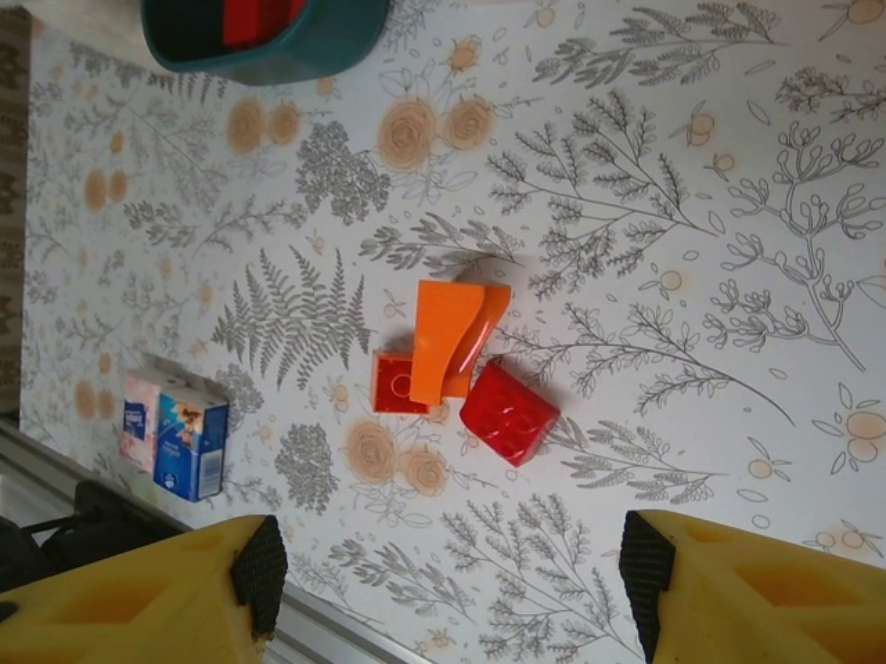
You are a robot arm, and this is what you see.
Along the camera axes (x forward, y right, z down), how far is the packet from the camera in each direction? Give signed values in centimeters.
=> 40.2, -20.3, 7.5
